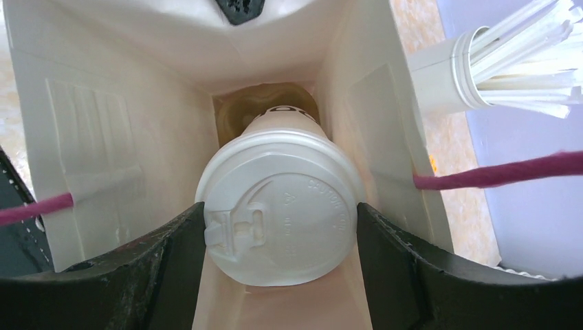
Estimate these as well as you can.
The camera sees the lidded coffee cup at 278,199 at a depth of 0.137 m.
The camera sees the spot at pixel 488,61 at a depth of 0.367 m.
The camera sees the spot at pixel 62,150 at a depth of 0.122 m.
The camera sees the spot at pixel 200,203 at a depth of 0.135 m.
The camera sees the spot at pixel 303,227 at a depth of 0.142 m.
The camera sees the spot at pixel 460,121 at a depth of 0.627 m.
